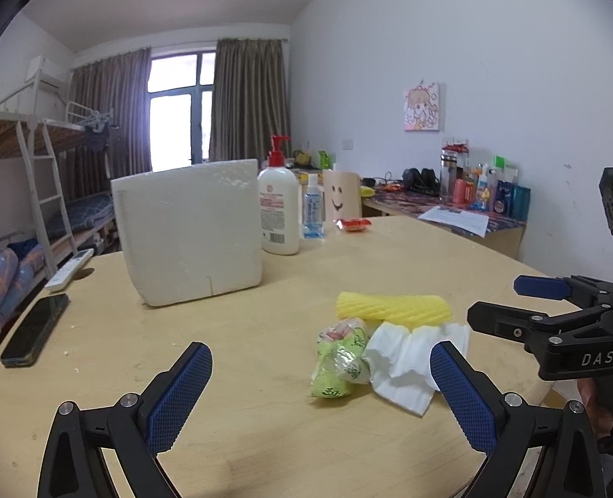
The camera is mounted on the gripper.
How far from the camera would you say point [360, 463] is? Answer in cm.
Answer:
~11.9cm.
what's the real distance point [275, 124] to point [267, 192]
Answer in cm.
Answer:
~343.7cm.
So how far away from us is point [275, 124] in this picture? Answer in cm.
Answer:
~340.0cm.
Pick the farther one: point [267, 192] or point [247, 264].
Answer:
Point [267, 192].
